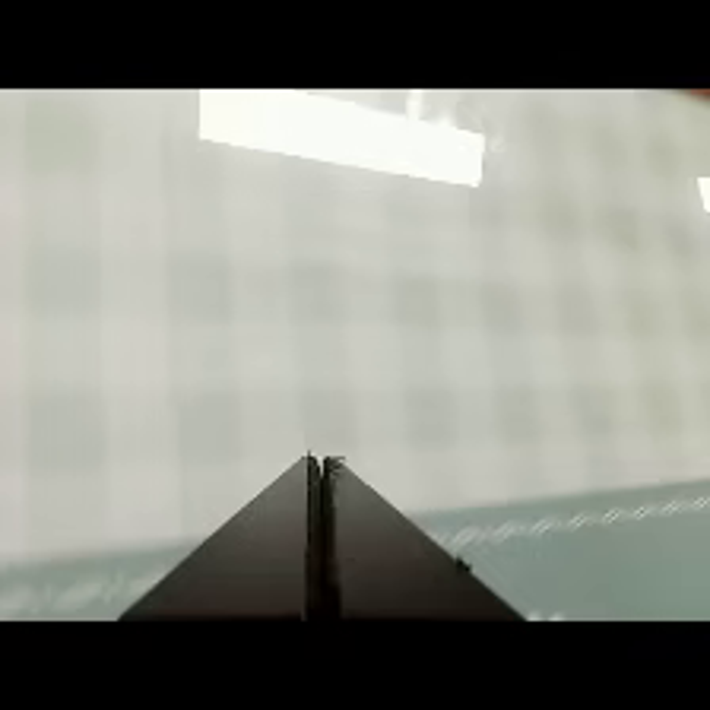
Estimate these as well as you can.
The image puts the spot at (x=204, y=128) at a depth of 18.8 in.
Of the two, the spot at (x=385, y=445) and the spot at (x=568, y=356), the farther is the spot at (x=568, y=356).
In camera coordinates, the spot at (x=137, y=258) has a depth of 17.3 in.
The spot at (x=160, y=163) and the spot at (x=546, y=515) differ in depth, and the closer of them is the spot at (x=160, y=163).
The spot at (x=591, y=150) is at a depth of 26.5 in.
